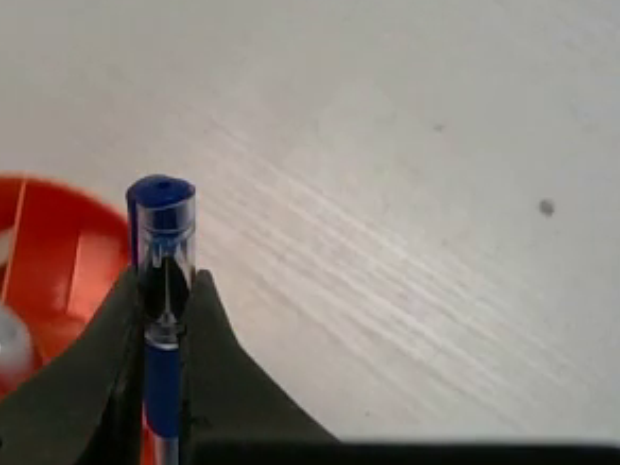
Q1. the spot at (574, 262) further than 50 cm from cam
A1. No

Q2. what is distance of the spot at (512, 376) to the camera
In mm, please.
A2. Around 349 mm

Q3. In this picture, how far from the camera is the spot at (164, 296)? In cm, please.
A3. Around 13.1 cm

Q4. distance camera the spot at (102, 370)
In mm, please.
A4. Around 97 mm

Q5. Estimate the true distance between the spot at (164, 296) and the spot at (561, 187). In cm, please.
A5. Around 26.4 cm

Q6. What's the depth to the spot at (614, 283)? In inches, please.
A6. Around 13.9 in

